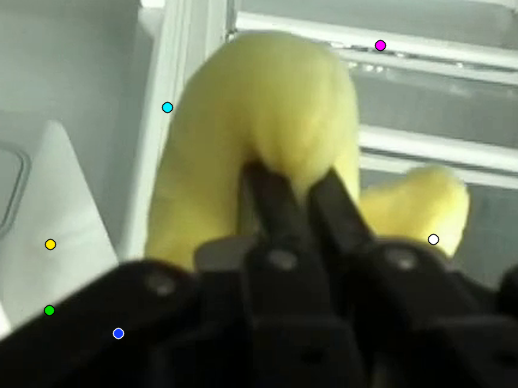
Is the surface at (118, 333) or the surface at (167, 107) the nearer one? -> The surface at (118, 333).
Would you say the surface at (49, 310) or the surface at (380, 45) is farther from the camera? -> The surface at (380, 45).
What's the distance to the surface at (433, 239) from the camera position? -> About 0.180 m.
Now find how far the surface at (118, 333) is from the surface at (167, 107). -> About 0.395 m.
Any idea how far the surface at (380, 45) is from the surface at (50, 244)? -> About 0.935 m.
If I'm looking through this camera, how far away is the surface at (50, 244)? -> About 0.276 m.
